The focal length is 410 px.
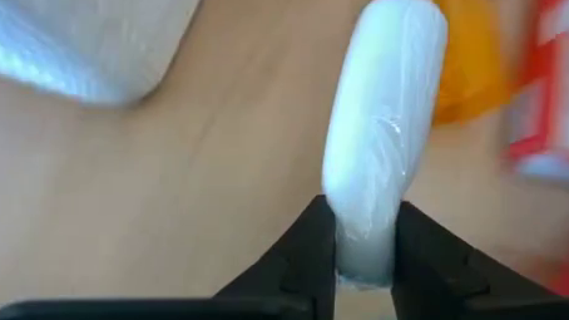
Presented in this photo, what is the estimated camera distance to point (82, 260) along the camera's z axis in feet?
0.579

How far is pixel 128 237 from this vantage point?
0.582ft

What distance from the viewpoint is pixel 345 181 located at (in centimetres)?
9.2

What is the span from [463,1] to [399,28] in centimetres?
7.7

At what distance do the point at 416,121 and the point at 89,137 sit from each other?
150 millimetres

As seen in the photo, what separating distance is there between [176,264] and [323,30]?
0.406 ft

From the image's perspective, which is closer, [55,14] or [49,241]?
[55,14]

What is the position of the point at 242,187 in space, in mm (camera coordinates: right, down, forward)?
(-18, 12, 179)

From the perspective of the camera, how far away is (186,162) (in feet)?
0.598

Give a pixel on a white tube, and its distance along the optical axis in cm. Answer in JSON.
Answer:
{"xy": [381, 127], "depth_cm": 9.3}

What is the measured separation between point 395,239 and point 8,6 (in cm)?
10.0

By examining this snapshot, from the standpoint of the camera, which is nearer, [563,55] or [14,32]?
[14,32]

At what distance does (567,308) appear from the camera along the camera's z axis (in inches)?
1.35

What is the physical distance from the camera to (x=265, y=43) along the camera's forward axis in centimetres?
19.2

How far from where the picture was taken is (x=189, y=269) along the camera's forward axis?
0.568 feet

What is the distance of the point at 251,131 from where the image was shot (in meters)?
0.183

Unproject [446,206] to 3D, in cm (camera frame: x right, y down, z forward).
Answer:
(7.0, 2.0, 17.0)

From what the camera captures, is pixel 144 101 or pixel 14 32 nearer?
pixel 14 32
